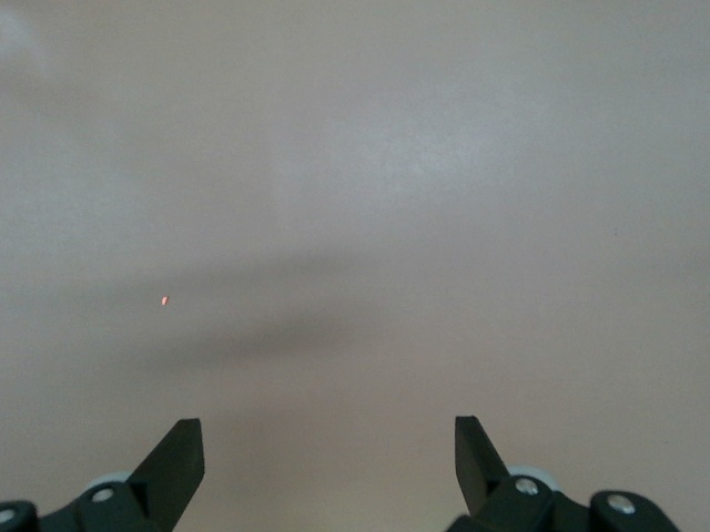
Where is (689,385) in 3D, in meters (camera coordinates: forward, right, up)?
(0.641, 0.500, -0.177)

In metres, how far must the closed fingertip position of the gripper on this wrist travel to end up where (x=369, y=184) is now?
0.467

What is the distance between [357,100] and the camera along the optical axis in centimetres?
57.8

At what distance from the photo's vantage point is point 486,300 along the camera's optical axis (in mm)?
622

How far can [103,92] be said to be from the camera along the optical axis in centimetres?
57.7

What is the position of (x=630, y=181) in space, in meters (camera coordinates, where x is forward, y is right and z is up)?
(0.594, 0.381, 0.121)

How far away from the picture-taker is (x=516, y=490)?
103 mm

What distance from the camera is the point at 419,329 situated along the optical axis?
0.629 meters

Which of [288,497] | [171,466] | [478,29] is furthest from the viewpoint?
[288,497]

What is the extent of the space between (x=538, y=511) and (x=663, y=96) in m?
0.673

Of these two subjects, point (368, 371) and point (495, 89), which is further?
point (368, 371)

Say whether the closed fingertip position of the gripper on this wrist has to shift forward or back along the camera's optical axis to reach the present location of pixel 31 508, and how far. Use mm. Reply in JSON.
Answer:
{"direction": "back", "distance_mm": 62}

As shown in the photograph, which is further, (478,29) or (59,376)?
(59,376)

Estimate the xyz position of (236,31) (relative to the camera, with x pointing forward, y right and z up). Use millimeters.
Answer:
(565, -160, 314)

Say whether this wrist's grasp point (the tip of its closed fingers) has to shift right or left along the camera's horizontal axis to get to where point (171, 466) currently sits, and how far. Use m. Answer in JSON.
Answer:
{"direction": "left", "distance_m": 0.044}

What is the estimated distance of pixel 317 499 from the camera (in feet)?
2.206

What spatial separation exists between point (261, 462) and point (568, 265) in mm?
548

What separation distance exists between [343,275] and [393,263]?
0.240 feet

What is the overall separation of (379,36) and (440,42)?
8.1 cm

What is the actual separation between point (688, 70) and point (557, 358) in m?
0.430

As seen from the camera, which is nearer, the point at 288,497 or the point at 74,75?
the point at 74,75

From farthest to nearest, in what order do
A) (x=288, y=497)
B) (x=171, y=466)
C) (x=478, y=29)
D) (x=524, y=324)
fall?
(x=288, y=497) → (x=524, y=324) → (x=478, y=29) → (x=171, y=466)

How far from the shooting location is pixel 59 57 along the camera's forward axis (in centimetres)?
57.0

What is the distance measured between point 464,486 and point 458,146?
518mm

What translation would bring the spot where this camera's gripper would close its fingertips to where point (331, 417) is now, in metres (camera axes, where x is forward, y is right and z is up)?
(0.487, -0.030, -0.167)

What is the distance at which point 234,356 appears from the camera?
635 millimetres

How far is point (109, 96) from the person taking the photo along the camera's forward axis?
0.578 meters
